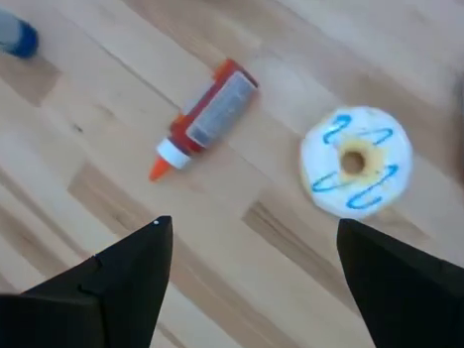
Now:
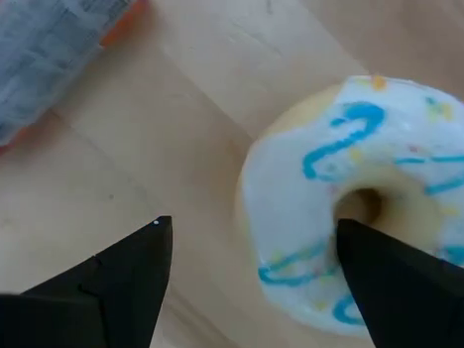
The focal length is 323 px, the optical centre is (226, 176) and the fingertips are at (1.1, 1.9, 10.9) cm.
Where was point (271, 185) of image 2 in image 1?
[311, 148]
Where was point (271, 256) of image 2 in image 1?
[315, 178]
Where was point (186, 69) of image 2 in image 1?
[274, 114]
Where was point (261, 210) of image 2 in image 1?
[308, 158]
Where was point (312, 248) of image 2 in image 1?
[331, 172]
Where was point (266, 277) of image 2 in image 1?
[314, 188]
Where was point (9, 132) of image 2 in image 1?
[208, 141]
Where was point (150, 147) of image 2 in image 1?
[260, 148]
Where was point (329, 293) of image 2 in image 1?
[343, 195]
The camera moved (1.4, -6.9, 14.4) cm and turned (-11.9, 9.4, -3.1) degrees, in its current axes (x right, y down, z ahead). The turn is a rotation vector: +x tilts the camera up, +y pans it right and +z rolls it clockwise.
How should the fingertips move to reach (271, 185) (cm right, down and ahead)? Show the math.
In image 1: (311, 148)
Lens distortion: small
Without the rotation = (311, 148) rotated by (11.9, -9.4, 3.1) degrees = (261, 83)
Parallax in y = 83 − 185 = -102 px
Pixels from centre = 83 − 176 = -93 px
Depth = (focal length × move down − pixels from centre × move ahead) / parallax = (323 × (-6.9) − (-93) × 14.4) / (-102) = (-2228.7 − (-1339.2)) / (-102) = -889.5 / (-102) = 8.7 cm
Right of the camera = (x − centre x) × depth / focal length = (271 − 226) × 8.7 / 323 = 1.2 cm
Down from the camera = (y − centre y) × depth / focal length = (185 − 176) × 8.7 / 323 = 0.2 cm
Offset = (right, down, depth) − fingertips = (1.2, 0.2, 8.7) − (1.1, 1.9, 10.9) = (0.1, -1.7, -2.2) cm
Would closing now pinch that exact spot? no
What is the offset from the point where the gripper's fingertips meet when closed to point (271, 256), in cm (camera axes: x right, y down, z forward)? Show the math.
In image 1: (315, 178)
Lens distortion: small
Without the rotation = (315, 178) rotated by (11.9, -9.4, 3.1) degrees = (263, 114)
Parallax in y = 114 − 256 = -142 px
Pixels from centre = 114 − 176 = -62 px
Depth = (focal length × move down − pixels from centre × move ahead) / parallax = (323 × (-6.9) − (-62) × 14.4) / (-142) = (-2228.7 − (-892.8)) / (-142) = -1335.9 / (-142) = 9.4 cm
Right of the camera = (x − centre x) × depth / focal length = (271 − 226) × 9.4 / 323 = 1.3 cm
Down from the camera = (y − centre y) × depth / focal length = (256 − 176) × 9.4 / 323 = 2.3 cm
Offset = (right, down, depth) − fingertips = (1.3, 2.3, 9.4) − (1.1, 1.9, 10.9) = (0.2, 0.4, -1.5) cm
Would closing now pinch that exact spot? yes
